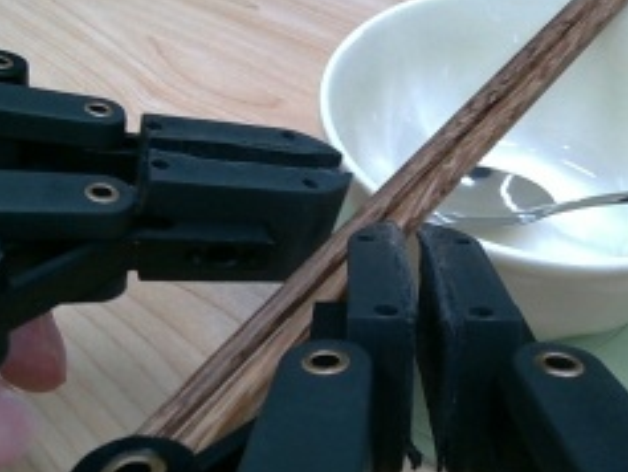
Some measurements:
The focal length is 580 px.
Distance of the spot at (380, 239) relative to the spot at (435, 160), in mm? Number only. 29
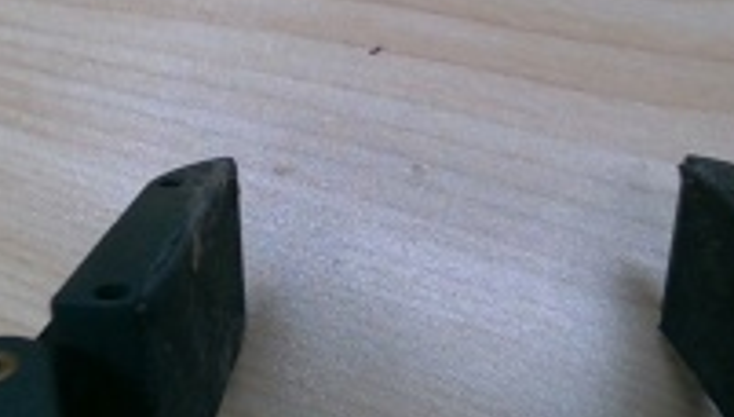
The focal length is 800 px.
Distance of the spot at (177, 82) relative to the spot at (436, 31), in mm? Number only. 43
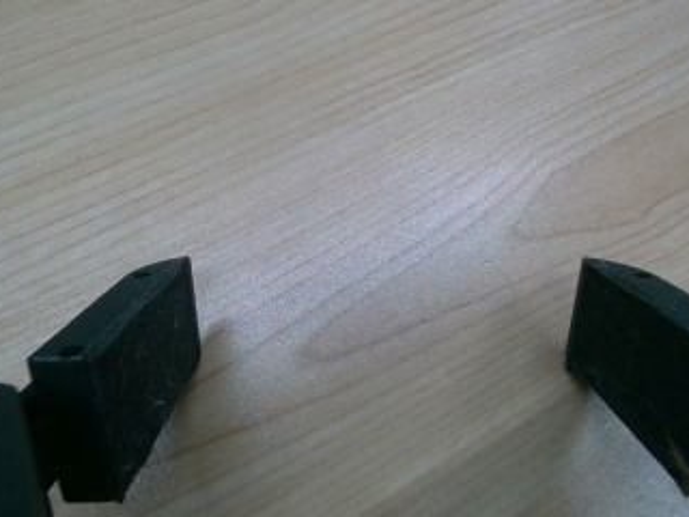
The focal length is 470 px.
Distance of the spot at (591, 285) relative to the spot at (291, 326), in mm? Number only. 61
